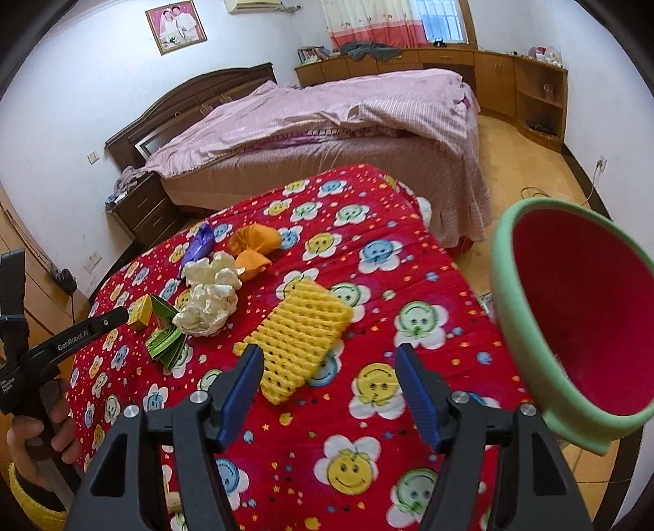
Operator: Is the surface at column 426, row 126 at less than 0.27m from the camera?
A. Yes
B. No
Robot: B
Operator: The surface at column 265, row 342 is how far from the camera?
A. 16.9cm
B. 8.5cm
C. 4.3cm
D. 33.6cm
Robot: A
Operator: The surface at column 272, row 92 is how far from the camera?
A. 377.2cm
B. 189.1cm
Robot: B
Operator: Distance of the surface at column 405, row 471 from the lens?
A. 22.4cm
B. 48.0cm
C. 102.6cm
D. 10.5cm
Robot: D
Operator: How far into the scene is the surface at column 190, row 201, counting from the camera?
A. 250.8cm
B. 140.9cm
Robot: B
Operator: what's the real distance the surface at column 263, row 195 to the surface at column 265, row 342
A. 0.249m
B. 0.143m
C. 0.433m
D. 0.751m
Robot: A
